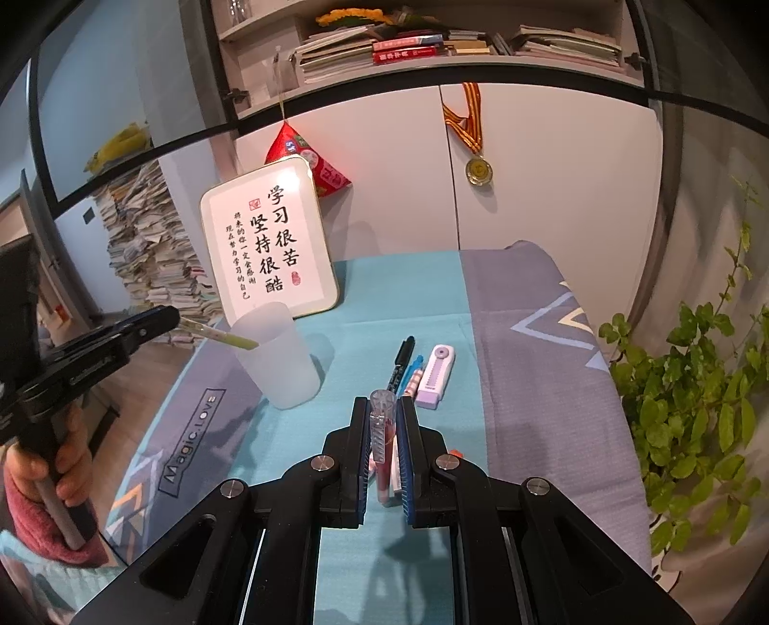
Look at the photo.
> If the image is read out row by row starting from the top, is the red packet at (289, 142) reached before the frosted cup? Format: JSON
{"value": "yes"}
> If fog creeps into the image from the bottom edge, which of the frosted cup or the red packet at (289, 142) is swallowed first? Format: JSON
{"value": "the frosted cup"}
> A robot reported the red packet at (289, 142) as the more distant object compared with the frosted cup. Was that report accurate? Format: JSON
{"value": "yes"}
> With two side-by-side cameras at this spot, which would have the smaller pixel offset between views: the red packet at (289, 142) or the frosted cup? Format: JSON
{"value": "the red packet"}
